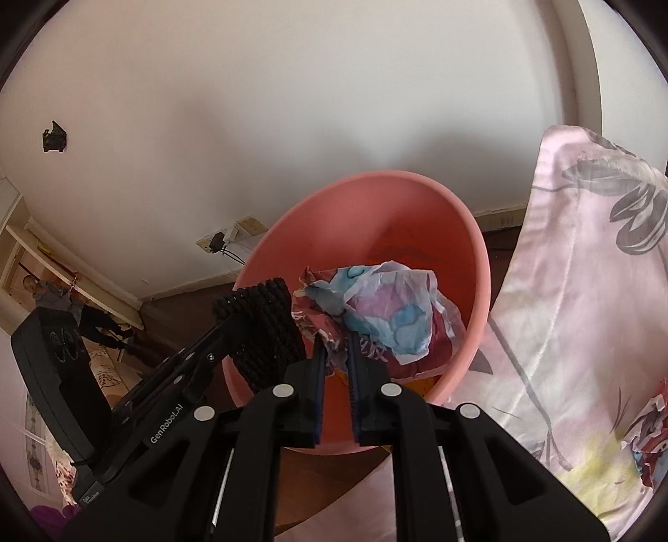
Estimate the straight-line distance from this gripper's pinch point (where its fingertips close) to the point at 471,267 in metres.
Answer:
0.086

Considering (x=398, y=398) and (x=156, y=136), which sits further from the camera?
(x=156, y=136)

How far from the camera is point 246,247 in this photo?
1.011 meters

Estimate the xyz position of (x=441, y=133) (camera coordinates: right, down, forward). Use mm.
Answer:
(228, -306, 461)

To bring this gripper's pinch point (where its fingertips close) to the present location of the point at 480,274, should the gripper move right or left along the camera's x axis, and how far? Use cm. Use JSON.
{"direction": "right", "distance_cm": 7.1}

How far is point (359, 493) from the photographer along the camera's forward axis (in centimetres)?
10.8

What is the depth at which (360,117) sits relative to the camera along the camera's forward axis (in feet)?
1.553

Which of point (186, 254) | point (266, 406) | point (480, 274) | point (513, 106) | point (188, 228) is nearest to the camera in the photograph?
point (266, 406)

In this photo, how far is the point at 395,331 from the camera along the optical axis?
122mm

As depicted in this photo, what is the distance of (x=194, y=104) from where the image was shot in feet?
1.523

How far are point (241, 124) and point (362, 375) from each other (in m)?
0.643

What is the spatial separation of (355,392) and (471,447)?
1.69 inches

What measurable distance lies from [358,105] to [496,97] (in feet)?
0.956

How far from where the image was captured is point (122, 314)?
2.245 m

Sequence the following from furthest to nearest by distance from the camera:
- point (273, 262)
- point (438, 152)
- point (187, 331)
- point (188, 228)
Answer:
point (187, 331)
point (188, 228)
point (438, 152)
point (273, 262)

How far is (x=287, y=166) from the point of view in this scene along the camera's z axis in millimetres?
629

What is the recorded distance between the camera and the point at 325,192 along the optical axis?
24.0cm

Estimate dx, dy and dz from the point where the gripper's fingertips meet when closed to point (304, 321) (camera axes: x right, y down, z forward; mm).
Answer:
(-18, -12, 4)

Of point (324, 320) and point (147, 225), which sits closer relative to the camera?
point (324, 320)

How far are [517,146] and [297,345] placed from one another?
1.991ft

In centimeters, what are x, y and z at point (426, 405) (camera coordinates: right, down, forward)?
(2.8, 4.0, 6.9)

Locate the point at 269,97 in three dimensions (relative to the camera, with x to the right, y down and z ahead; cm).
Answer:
(-14.6, -39.1, 45.5)

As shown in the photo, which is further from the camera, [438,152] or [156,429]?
[438,152]

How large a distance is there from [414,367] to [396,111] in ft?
1.671

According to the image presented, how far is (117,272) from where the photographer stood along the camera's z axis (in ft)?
5.887

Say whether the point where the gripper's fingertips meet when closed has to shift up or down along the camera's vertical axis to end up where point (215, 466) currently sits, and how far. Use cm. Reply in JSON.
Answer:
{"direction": "down", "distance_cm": 1.7}

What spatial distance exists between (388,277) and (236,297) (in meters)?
0.103
